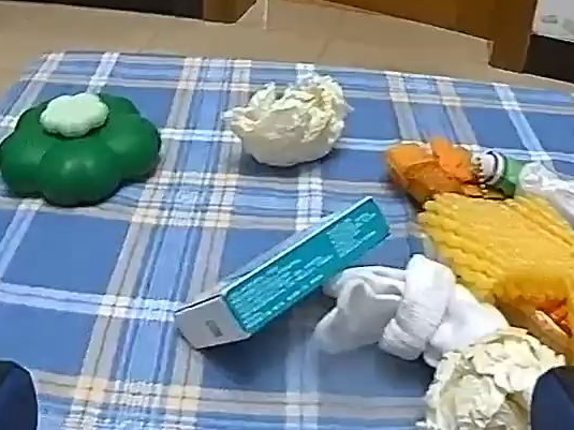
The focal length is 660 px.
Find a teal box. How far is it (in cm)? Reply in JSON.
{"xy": [280, 279], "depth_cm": 25.0}
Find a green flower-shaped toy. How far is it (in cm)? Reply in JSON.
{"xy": [41, 162], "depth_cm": 34.1}
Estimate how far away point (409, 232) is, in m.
0.34
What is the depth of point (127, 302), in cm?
29.3
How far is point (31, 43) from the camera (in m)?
1.88
